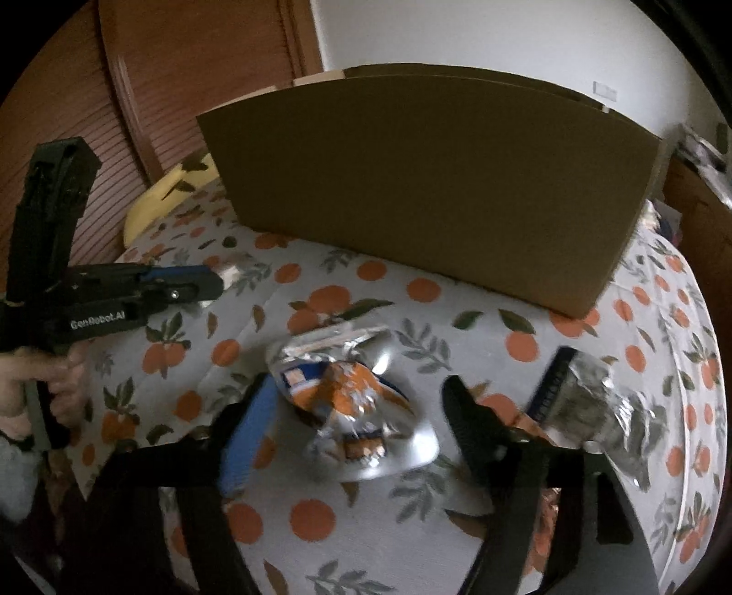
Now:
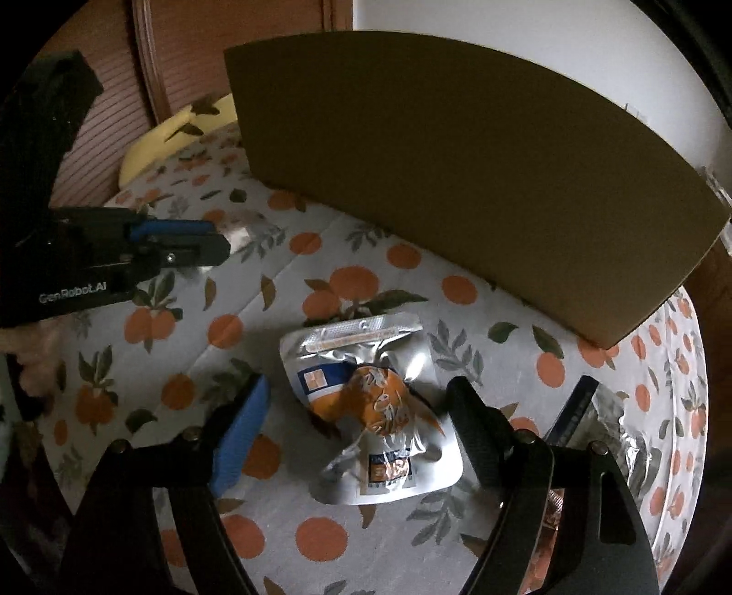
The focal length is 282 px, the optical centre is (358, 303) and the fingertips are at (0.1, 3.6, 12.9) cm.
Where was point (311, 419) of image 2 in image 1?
[296, 412]
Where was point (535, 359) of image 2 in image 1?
[504, 339]
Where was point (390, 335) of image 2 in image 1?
[359, 336]
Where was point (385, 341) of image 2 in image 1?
[355, 341]
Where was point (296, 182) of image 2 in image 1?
[276, 222]
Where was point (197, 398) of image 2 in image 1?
[205, 409]
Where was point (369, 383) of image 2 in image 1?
[338, 374]
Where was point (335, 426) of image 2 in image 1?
[313, 414]
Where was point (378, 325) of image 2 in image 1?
[348, 329]
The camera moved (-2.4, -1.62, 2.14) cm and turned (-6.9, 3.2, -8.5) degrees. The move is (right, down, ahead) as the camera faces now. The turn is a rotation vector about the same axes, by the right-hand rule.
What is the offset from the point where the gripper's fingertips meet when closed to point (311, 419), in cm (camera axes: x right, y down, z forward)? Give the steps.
Match in image 1: (296, 412)
Lens distortion: small
Without the rotation = (296, 412) rotated by (6.9, -3.2, 8.5) degrees = (269, 365)
Shift in y = 365 − 419 = -54 px
Pixels from centre = 365 − 303 = 62 px
Depth = (focal length × move down − pixels from centre × move ahead) / shift = (282 × (-1.62) − 62 × 2.14) / (-54) = (-456.84 − 132.68) / (-54) = -589.52 / (-54) = 10.9 cm
Right of the camera ≈ -1.9 cm
Down from the camera ≈ 4.8 cm
From the fingertips = (right, down, depth) − fingertips = (-1.9, 4.8, 10.9) − (0.1, 3.6, 12.9) = (-2.0, 1.2, -2.0) cm
Between the fingers? maybe
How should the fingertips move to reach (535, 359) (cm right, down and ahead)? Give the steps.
Match in image 1: (504, 339)
Lens distortion: too large to triangulate
Depth ≈ 12.8 cm
Right of the camera ≈ 9.6 cm
Down from the camera ≈ 3.0 cm
From the fingertips = (right, down, depth) − fingertips = (9.6, 3.0, 12.8) − (0.1, 3.6, 12.9) = (9.5, -0.6, -0.1) cm
Between the fingers? no
